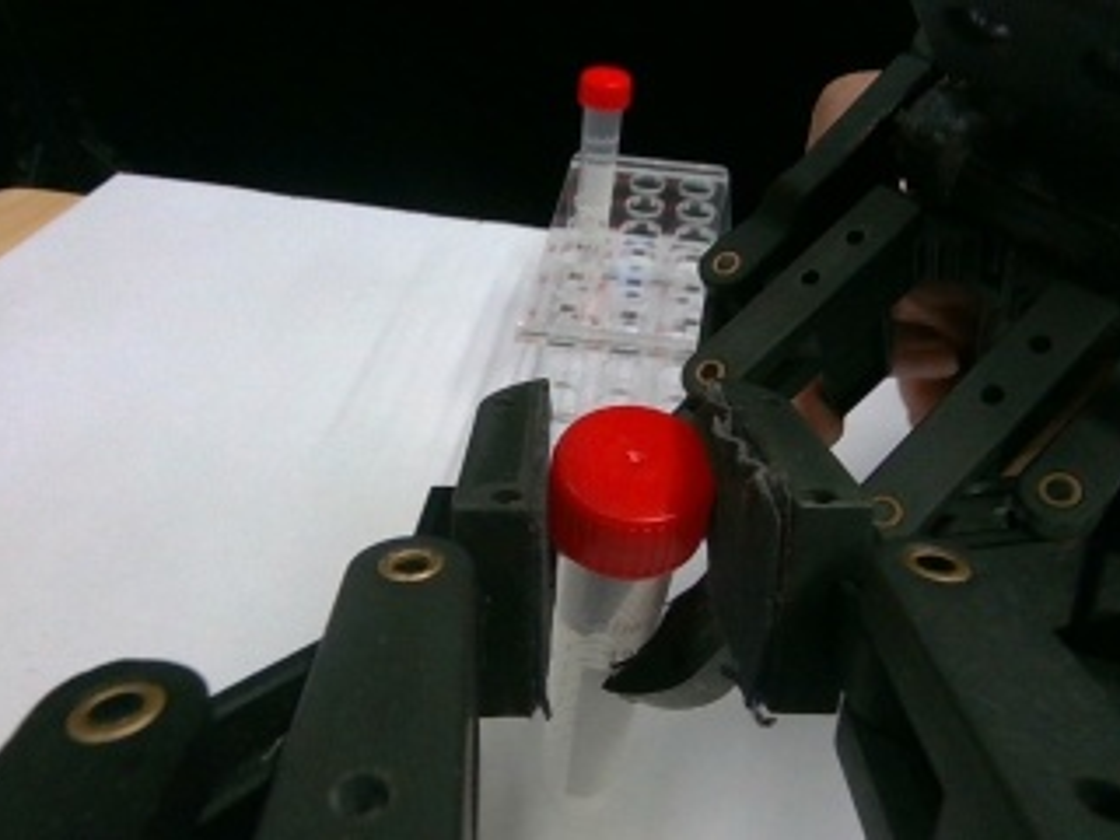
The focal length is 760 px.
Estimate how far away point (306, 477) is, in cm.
31.5
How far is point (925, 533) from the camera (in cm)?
10.7
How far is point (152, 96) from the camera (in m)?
1.146
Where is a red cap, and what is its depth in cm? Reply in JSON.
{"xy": [631, 467], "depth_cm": 9.3}
